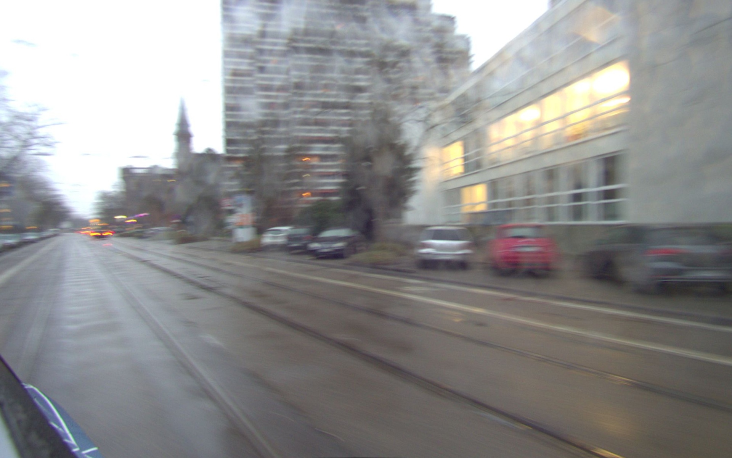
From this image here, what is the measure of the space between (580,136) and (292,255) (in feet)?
49.5

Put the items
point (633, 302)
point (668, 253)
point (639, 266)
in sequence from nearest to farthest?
point (633, 302) → point (668, 253) → point (639, 266)

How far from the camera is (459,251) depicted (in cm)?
1215

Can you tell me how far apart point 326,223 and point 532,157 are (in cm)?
1473

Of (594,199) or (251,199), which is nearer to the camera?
(594,199)

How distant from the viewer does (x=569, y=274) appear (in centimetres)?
1037

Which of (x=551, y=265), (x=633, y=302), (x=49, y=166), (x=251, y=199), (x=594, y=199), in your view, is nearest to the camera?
(x=633, y=302)

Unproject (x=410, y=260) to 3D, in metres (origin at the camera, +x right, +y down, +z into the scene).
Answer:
(2.02, 1.26, 15.26)

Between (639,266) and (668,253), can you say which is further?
(639,266)

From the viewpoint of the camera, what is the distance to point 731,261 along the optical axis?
6.91m

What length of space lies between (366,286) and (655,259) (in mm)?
5888

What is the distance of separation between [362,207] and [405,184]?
316 cm

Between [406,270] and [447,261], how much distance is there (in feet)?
4.80

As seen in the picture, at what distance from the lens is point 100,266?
1640 centimetres

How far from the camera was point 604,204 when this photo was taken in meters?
16.6

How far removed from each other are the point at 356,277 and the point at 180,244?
3211 centimetres

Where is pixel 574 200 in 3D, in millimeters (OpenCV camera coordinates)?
(11679, -1462, 20708)

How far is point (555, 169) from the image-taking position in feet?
67.5

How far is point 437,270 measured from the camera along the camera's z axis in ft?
39.8

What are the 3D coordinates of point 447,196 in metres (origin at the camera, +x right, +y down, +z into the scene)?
(7.60, -2.64, 33.18)

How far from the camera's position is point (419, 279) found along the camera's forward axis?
1005 cm

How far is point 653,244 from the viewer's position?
25.3ft

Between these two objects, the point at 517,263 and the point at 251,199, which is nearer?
the point at 517,263
